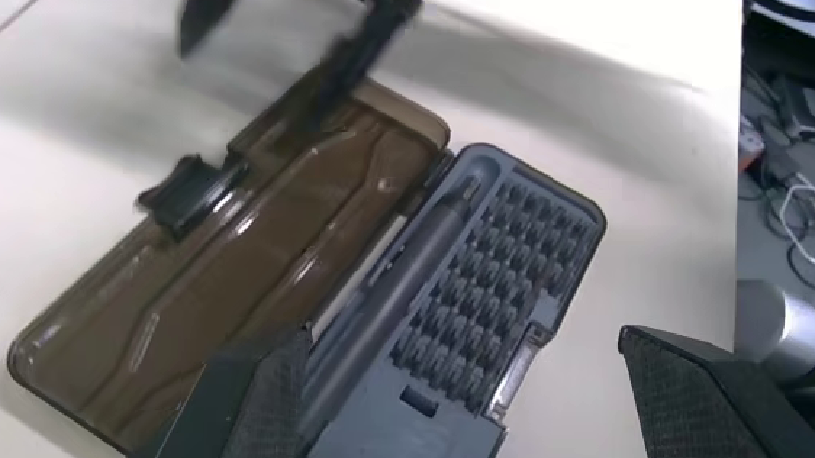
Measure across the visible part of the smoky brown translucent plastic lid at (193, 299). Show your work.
Actual size: about 21.4 cm
Edge pixels: (68, 413), (412, 102)
Apparent size = sqrt((412 - 68)^2 + (413 - 102)^2) = 464 px
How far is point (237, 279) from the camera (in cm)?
23.5
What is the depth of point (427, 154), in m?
0.28
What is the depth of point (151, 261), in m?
0.23
